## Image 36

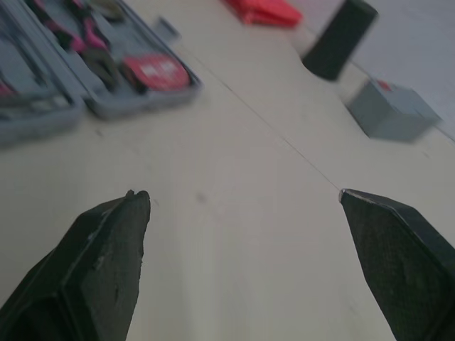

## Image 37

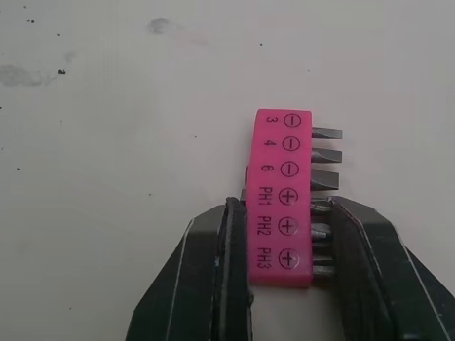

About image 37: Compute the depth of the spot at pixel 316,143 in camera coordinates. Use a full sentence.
The spot at pixel 316,143 appears at a camera distance of 11.1 cm.
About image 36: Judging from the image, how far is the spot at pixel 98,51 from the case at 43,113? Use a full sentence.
From the spot at pixel 98,51 to the case at 43,113 it is 10.4 cm.
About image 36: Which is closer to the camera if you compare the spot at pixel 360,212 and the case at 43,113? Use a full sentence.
Of the case at 43,113 and the spot at pixel 360,212, the one nearer the lens is the spot at pixel 360,212.
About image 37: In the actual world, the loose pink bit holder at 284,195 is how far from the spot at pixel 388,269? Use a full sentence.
A straight line from the loose pink bit holder at 284,195 to the spot at pixel 388,269 would be 3.4 cm long.
